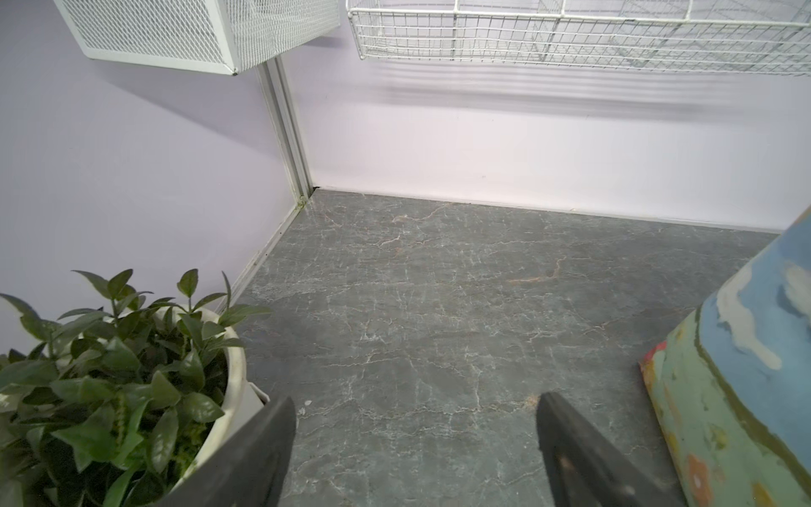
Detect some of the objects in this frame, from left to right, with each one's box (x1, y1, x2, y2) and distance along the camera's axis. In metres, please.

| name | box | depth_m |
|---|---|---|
| green potted plant | [0, 269, 268, 507] | 0.156 |
| white wire basket | [54, 0, 340, 74] | 0.225 |

